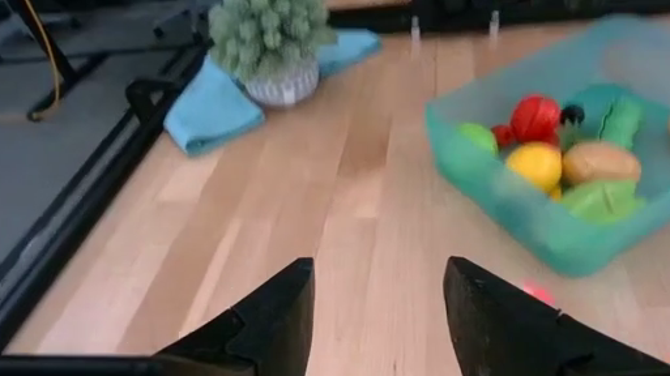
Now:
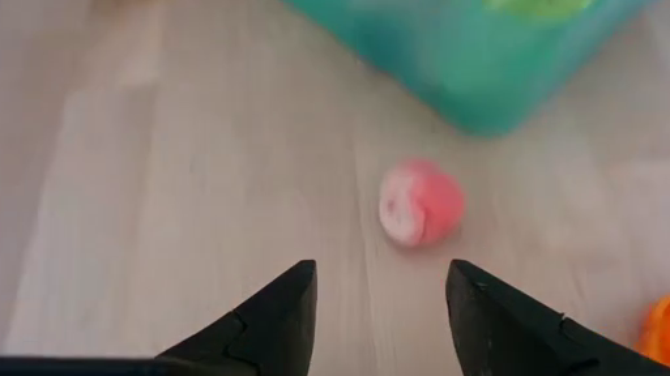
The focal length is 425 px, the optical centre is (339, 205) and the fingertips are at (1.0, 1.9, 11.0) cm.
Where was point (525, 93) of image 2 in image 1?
[594, 256]
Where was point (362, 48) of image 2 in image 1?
[499, 219]
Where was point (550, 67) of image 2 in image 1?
[606, 246]
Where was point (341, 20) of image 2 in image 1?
[490, 203]
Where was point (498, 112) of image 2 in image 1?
[580, 266]
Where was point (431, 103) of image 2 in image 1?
[540, 254]
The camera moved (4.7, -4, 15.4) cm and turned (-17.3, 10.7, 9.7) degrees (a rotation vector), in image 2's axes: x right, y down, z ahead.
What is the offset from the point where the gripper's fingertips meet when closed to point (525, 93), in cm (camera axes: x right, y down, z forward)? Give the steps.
In image 1: (594, 256)
Lens distortion: small, but there's too little parallax to triangulate reliably
Depth ≈ 14.4 cm
Right of the camera = (x - centre x) * depth / focal length = (525 - 339) * 14.4 / 425 = 6.3 cm
Down from the camera = (y - centre y) * depth / focal length = (93 - 205) * 14.4 / 425 = -3.8 cm
From the fingertips = (right, down, depth) - fingertips = (6.3, -3.8, 14.4) - (1.0, 1.9, 11.0) = (5.3, -5.7, 3.4) cm
Between the fingers? no
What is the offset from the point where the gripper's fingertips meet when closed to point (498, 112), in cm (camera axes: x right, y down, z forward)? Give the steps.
In image 1: (580, 266)
Lens distortion: small, but there's too little parallax to triangulate reliably
Depth ≈ 15.8 cm
Right of the camera = (x - centre x) * depth / focal length = (498 - 339) * 15.8 / 425 = 5.9 cm
Down from the camera = (y - centre y) * depth / focal length = (112 - 205) * 15.8 / 425 = -3.5 cm
From the fingertips = (right, down, depth) - fingertips = (5.9, -3.5, 15.8) - (1.0, 1.9, 11.0) = (4.9, -5.4, 4.8) cm
Between the fingers? no
